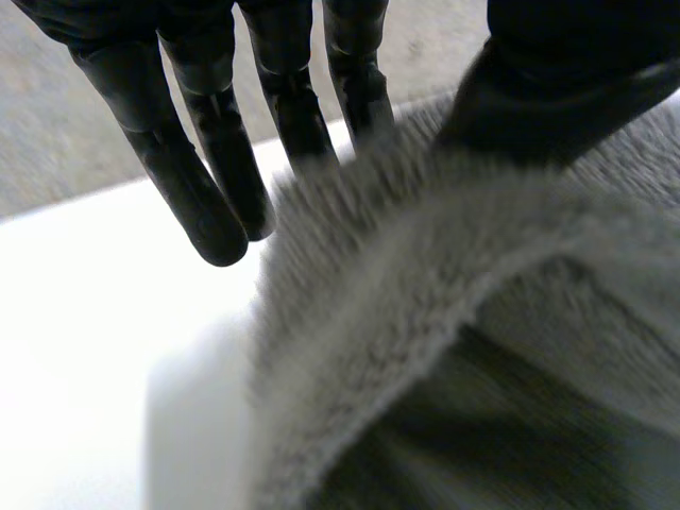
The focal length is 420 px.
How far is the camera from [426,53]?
2.155ft

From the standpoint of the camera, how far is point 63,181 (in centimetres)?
51.6

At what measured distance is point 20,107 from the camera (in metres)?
0.472

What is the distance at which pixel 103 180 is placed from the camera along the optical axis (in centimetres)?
53.5

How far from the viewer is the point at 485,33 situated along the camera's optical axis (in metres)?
0.687

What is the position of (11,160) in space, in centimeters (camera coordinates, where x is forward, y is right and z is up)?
(48.7, -38.8, 11.5)

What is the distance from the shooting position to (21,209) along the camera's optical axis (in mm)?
510

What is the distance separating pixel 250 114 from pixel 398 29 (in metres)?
0.261

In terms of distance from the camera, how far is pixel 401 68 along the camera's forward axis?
0.649m

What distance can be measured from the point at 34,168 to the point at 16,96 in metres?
0.081

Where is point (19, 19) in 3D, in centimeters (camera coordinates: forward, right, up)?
(44.4, -34.4, 25.6)

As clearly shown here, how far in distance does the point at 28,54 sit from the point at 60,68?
0.030 m

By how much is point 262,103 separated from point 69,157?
0.254 meters

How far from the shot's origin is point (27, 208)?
512 mm

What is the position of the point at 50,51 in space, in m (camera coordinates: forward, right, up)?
(0.464, -0.326, 0.233)

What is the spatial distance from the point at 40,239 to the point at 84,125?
163mm

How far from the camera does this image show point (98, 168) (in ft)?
1.729

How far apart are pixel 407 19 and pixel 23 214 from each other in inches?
23.18
